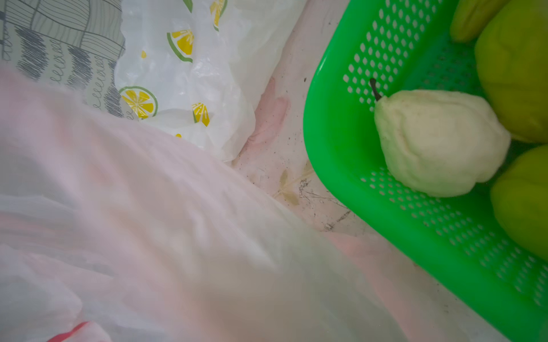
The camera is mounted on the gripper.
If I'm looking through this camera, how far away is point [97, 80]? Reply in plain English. Estimated at 0.378 m.
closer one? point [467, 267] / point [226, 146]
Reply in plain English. Point [467, 267] sits closer.
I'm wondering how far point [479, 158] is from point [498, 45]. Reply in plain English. Roughly 0.066 m in a straight line.
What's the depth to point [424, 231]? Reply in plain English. Roughly 0.113 m from the viewpoint.
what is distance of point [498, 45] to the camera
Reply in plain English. Close to 0.117 m.
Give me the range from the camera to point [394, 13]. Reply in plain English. Looks like 0.141 m.
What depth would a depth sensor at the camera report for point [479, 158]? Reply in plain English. Its depth is about 0.116 m.
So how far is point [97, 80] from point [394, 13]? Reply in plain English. Estimated: 0.498 m.
